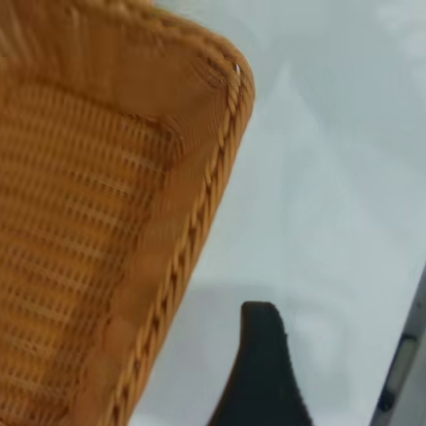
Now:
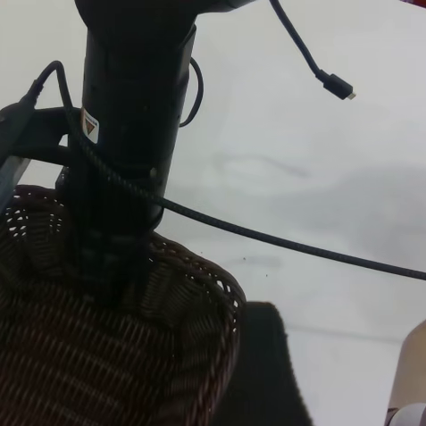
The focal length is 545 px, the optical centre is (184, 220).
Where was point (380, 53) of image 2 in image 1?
out of view
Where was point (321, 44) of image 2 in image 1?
out of view
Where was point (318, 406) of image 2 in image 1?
[346, 203]
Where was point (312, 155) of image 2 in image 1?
out of view
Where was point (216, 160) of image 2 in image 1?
out of view
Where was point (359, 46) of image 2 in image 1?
out of view
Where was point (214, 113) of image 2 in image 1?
out of view
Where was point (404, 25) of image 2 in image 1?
out of view
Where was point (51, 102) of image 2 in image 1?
out of view
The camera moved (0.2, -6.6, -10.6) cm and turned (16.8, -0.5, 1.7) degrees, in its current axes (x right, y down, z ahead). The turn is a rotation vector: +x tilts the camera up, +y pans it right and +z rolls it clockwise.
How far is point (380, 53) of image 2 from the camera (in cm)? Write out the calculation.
Same point in image 1: out of view, so can't triangulate
Depth by eye ≈ 66.7 cm
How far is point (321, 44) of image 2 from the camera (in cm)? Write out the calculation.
Same point in image 1: out of view, so can't triangulate
Depth by eye ≈ 67.0 cm
